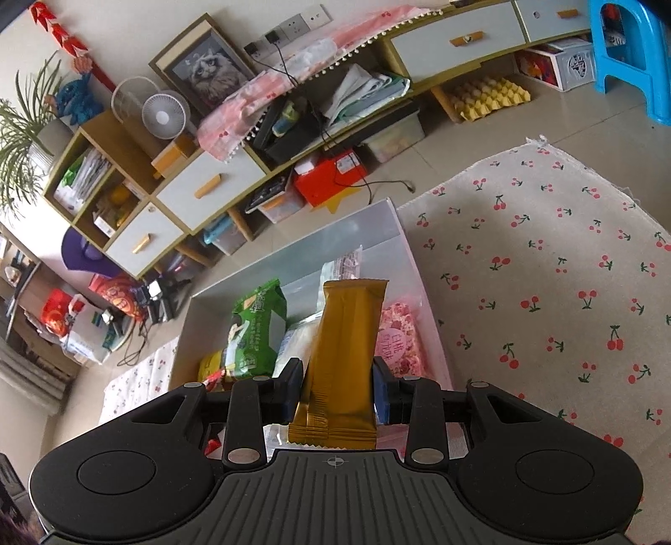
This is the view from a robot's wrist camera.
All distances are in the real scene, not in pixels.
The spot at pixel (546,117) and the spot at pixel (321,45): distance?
72.4 centimeters.
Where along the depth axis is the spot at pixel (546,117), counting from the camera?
70.8 centimeters.
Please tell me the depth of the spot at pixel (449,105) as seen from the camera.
85.7 centimeters.
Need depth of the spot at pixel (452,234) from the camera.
25.5 centimeters.
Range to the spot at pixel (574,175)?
20.3 centimeters.
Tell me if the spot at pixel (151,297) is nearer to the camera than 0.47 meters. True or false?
False.
